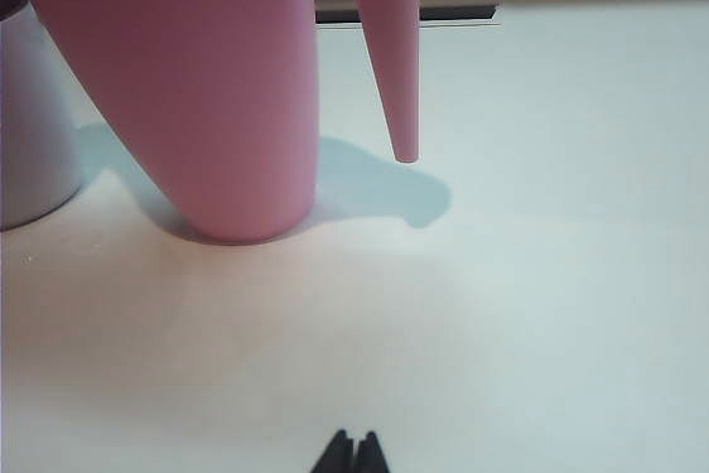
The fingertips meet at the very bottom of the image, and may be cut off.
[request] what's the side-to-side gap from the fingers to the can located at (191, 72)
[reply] 0.091 m left
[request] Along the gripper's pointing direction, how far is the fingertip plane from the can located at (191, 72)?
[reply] 0.188 m
